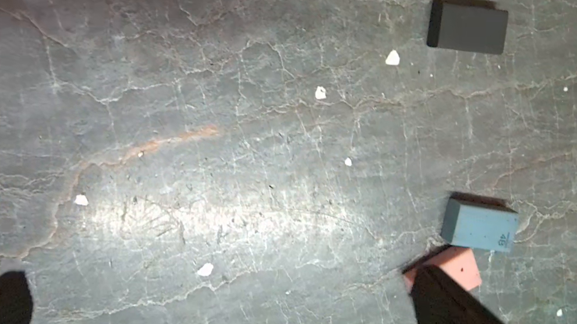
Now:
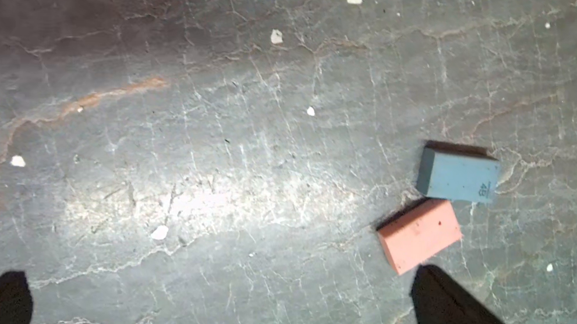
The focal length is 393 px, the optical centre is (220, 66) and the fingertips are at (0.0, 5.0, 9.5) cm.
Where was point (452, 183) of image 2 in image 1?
[475, 233]
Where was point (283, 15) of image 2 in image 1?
[328, 74]
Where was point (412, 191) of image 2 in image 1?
[437, 238]
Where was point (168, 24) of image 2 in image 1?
[224, 78]
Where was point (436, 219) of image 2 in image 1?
[459, 265]
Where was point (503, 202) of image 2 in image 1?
[519, 250]
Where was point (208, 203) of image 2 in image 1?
[250, 243]
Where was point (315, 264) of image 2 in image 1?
[345, 303]
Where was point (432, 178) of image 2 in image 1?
[457, 228]
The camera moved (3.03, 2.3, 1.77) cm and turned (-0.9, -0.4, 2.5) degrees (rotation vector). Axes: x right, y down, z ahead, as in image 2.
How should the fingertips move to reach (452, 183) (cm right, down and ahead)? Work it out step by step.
Match in image 1: (475, 233)
Lens distortion: small, but non-square pixels can throw off triangulation
Estimated depth ≈ 22.5 cm
Right of the camera ≈ 13.3 cm
Down from the camera ≈ 6.3 cm
From the fingertips = (right, down, depth) − fingertips = (13.3, 6.3, 22.5) − (0.0, 5.0, 9.5) = (13.3, 1.3, 13.0) cm
Would closing now pinch that exact spot? no
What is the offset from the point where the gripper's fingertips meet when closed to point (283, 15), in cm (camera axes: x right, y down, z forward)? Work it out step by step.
Match in image 1: (328, 74)
Lens distortion: small
Corrected for the turn = (328, 74) rotated by (0.9, 0.4, -2.5) degrees = (331, 63)
Disparity in x = 331 − 283 = 48 px
Pixels from centre = 331 − 220 = 111 px
Depth = (focal length × move right − pixels from centre × move ahead) / disparity = (393 × 3.03 − 111 × 1.77) / 48 = (1190.79 − 196.47) / 48 = 994.32 / 48 = 20.7 cm
Right of the camera ≈ 3.3 cm
Down from the camera ≈ -2.5 cm
From the fingertips = (right, down, depth) − fingertips = (3.3, -2.5, 20.7) − (0.0, 5.0, 9.5) = (3.3, -7.5, 11.2) cm
Would closing now pinch that exact spot? no
